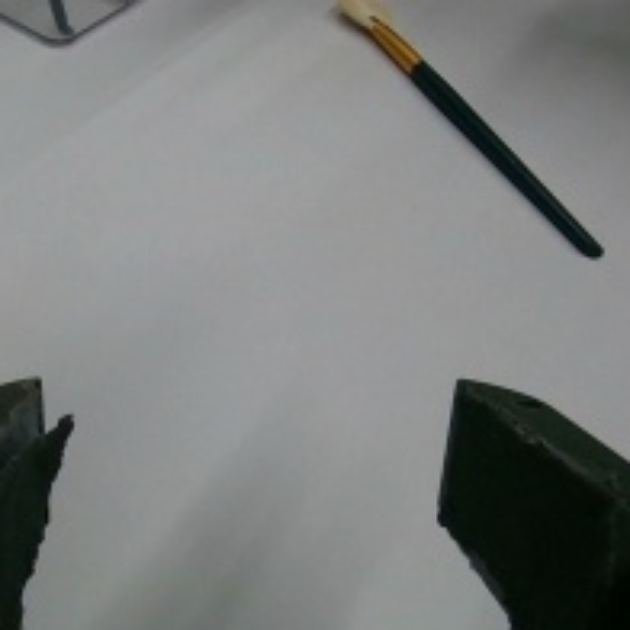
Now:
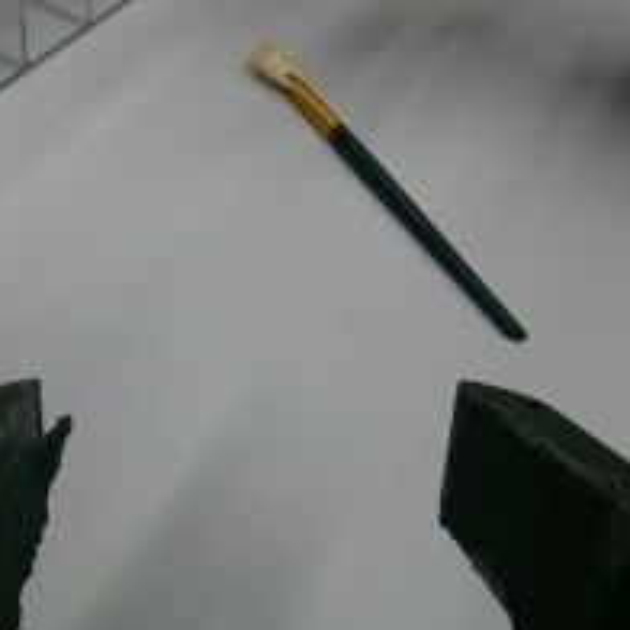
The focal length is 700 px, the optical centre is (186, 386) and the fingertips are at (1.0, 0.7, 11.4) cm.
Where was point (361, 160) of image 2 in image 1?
[442, 93]
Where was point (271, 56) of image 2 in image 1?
[356, 1]
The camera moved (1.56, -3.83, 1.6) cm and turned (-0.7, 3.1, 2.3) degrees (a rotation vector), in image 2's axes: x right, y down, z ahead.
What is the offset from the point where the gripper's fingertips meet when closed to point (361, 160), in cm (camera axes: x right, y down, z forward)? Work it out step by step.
Match in image 1: (442, 93)
Lens distortion: small
Corrected for the turn = (442, 93) rotated by (0.7, -3.1, -2.3) degrees = (389, 79)
Disparity in y = 79 - 160 = -81 px
Pixels from centre = 79 - 386 = -307 px
Depth = (focal length · move down - pixels from centre · move ahead) / disparity = (700 · (-3.83) - (-307) · 1.6) / (-81) = (-2681 - (-491.2)) / (-81) = -2189.8 / (-81) = 27.0 cm
Right of the camera = (x - centre x) · depth / focal length = (361 - 186) · 27.0 / 700 = 6.8 cm
Down from the camera = (y - centre y) · depth / focal length = (160 - 386) · 27.0 / 700 = -8.7 cm
From the fingertips = (right, down, depth) - fingertips = (6.8, -8.7, 27.0) - (1.0, 0.7, 11.4) = (5.8, -9.4, 15.6) cm
Between the fingers? no
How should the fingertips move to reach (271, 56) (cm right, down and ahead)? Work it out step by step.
Match in image 1: (356, 1)
Lens distortion: small
Corrected for the turn = (356, 1) rotated by (0.7, -3.1, -2.3) degrees = (302, -12)
Disparity in y = -12 - 56 = -68 px
Pixels from centre = -12 - 386 = -398 px
Depth = (focal length · move down - pixels from centre · move ahead) / disparity = (700 · (-3.83) - (-398) · 1.6) / (-68) = (-2681 - (-636.8)) / (-68) = -2044.2 / (-68) = 30.1 cm
Right of the camera = (x - centre x) · depth / focal length = (271 - 186) · 30.1 / 700 = 3.7 cm
Down from the camera = (y - centre y) · depth / focal length = (56 - 386) · 30.1 / 700 = -14.2 cm
From the fingertips = (right, down, depth) - fingertips = (3.7, -14.2, 30.1) - (1.0, 0.7, 11.4) = (2.7, -14.9, 18.7) cm
Between the fingers? no
